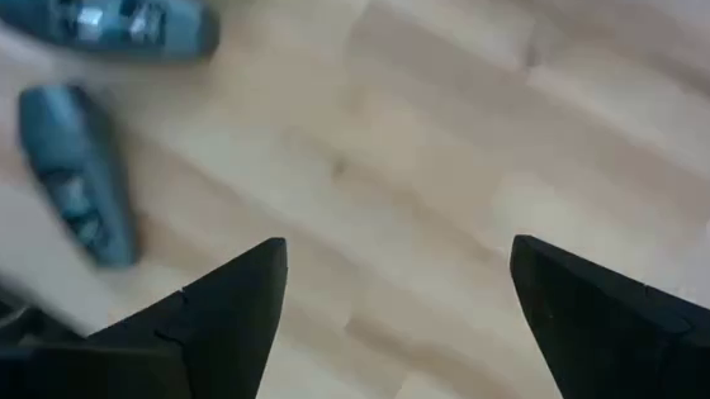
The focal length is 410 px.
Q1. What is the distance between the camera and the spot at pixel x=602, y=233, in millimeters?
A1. 221 mm

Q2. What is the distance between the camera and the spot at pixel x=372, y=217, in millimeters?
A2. 239 mm

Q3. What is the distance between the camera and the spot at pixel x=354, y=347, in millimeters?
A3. 248 mm

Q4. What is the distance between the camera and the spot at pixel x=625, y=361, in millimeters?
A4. 67 mm

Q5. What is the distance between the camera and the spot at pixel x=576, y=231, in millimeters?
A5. 223 mm

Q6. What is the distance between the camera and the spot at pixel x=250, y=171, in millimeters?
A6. 245 mm

